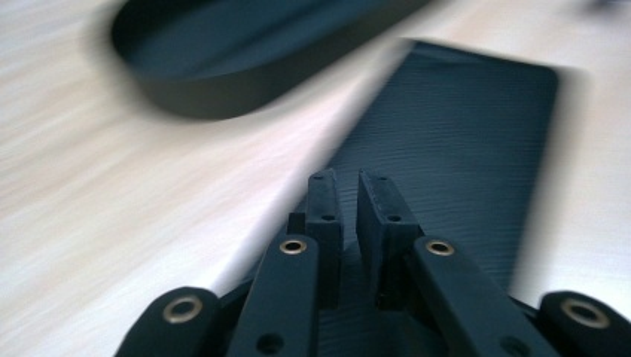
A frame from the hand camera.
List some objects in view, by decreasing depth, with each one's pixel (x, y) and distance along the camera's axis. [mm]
1. black oval tray: [198, 58], 231 mm
2. black rectangular mat: [462, 136], 169 mm

